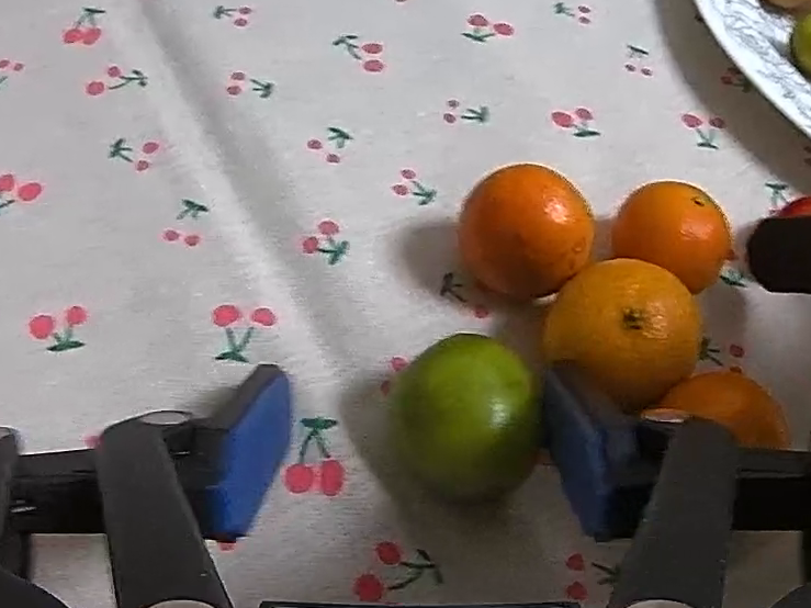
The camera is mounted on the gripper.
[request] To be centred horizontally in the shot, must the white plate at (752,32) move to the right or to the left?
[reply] left
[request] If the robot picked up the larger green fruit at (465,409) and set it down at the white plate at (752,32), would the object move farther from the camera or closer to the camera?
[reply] farther
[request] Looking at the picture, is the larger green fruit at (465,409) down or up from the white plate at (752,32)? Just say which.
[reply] down
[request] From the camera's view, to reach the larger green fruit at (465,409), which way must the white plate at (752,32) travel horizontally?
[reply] left
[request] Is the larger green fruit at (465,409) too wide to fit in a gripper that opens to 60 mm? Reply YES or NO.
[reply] NO
